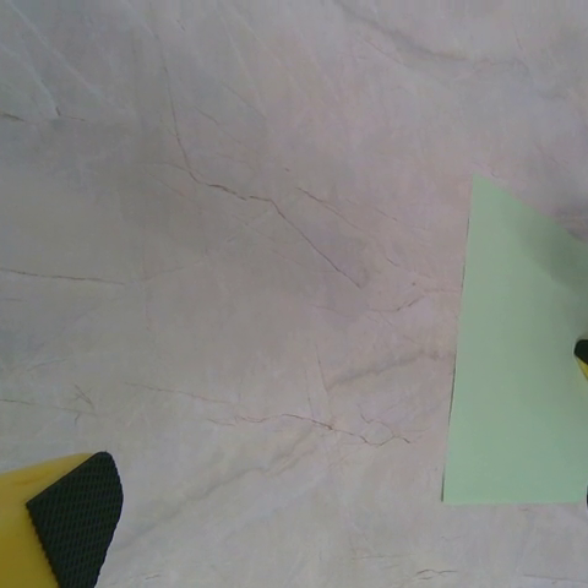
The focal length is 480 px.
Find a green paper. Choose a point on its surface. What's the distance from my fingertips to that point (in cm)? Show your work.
Where the fingertips would meet: pixel (352, 477), depth ≈ 9.3 cm
Green paper: pixel (528, 434), depth ≈ 31.5 cm
Ahead = object depth − fingertip depth = 31.5 − 9.3 = 22.2 cm
Right of the fingertips ≈ 11.8 cm
Down from the fingertips ≈ 5.6 cm
Total distance = √(ahead² + right² + down²) = √(22.2² + 11.8² + 5.6²) = 25.8 cm
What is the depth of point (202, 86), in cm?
19.2
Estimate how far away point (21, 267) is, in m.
0.148
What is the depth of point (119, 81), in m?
0.171
